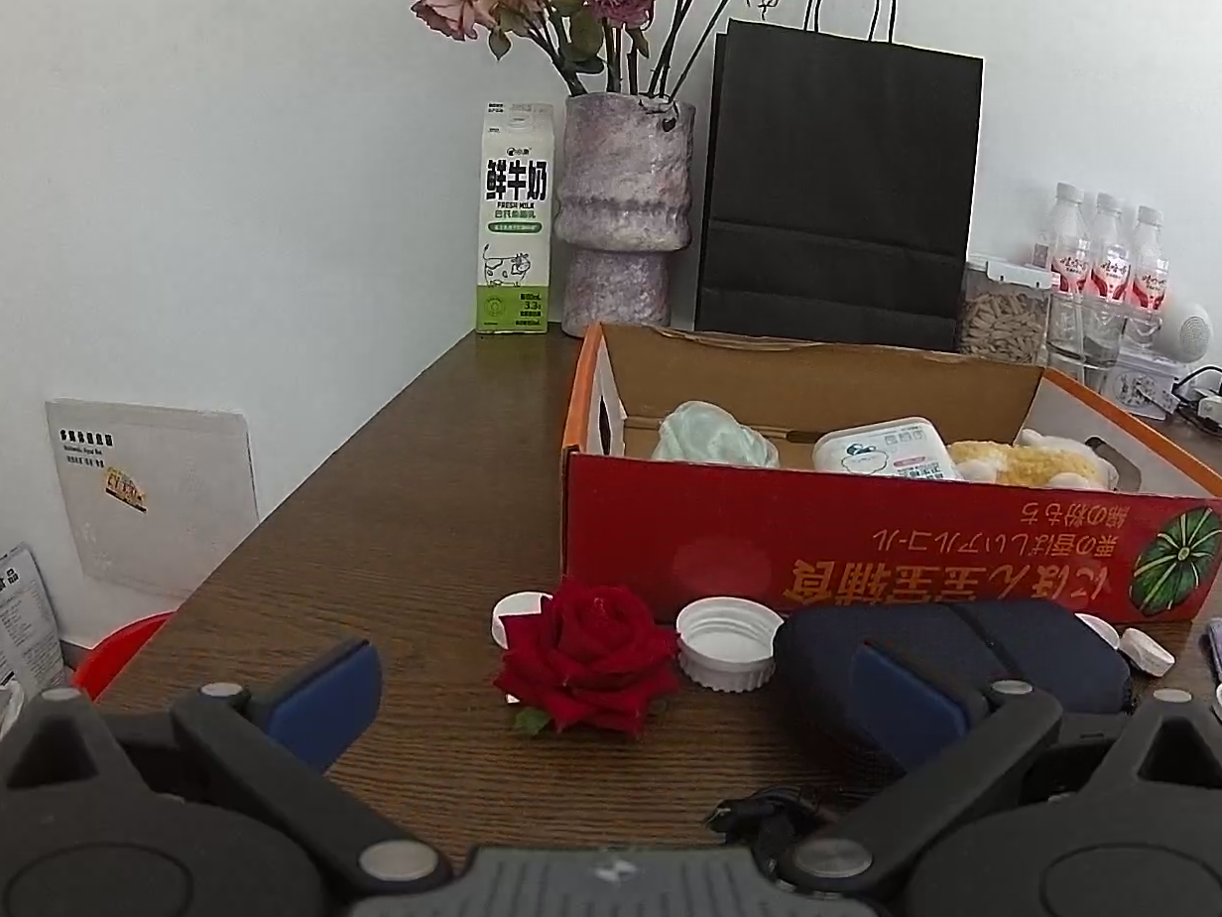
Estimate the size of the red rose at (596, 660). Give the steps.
Physical size ~ 5.9 cm
Opposite edges: (504, 647), (678, 672)
Apparent size = sqrt((678 - 504)**2 + (672 - 647)**2) = 176 px
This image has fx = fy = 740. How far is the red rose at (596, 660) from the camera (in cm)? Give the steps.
Depth = focal length * physical size / apparent size = 740 * 5.9 / 176 = 24.8 cm
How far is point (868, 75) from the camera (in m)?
0.605
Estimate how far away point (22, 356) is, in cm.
90.9
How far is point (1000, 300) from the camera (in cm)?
66.1
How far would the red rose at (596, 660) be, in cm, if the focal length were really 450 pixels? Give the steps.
Depth = focal length * physical size / apparent size = 450 * 5.9 / 176 = 15.1 cm
